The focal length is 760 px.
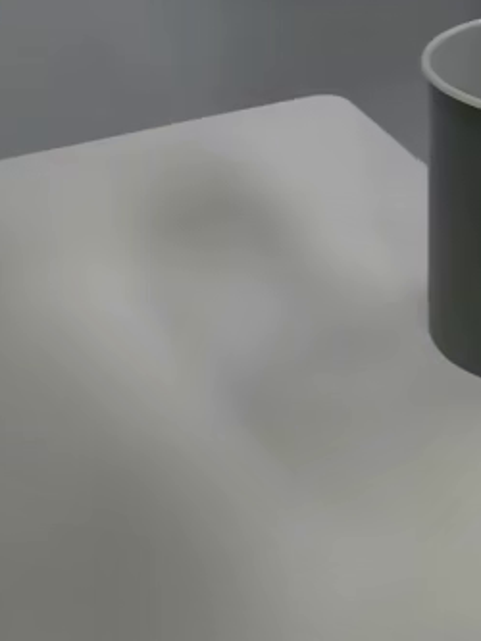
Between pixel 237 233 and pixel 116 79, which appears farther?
pixel 116 79

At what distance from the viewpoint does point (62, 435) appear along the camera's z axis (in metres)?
0.599

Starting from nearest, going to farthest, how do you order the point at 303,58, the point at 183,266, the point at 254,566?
the point at 254,566
the point at 183,266
the point at 303,58

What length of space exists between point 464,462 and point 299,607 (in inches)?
6.82

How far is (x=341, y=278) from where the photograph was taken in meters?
0.753

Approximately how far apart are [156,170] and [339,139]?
23.5 centimetres

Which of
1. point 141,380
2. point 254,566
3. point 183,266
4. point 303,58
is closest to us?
point 254,566

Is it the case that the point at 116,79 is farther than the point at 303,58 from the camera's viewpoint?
No

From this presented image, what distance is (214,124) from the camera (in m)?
1.067

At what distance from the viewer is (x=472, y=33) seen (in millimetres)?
604

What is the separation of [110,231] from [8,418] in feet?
0.977

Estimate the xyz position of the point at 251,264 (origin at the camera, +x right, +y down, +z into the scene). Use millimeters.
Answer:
(11, -54, 782)

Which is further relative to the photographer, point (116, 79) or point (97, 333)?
point (116, 79)

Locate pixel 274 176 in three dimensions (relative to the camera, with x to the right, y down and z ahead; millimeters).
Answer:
(40, -168, 931)

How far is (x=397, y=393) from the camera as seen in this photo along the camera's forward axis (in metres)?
0.612

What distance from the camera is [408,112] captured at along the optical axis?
2194mm

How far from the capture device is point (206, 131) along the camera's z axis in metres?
1.047

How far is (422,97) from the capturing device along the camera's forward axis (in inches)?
86.05

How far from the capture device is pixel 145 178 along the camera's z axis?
0.953 metres

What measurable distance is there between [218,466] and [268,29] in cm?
158.0

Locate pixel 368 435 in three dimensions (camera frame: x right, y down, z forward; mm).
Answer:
(99, 89, 576)

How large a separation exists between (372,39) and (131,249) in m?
1.444

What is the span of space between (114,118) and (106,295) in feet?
4.077
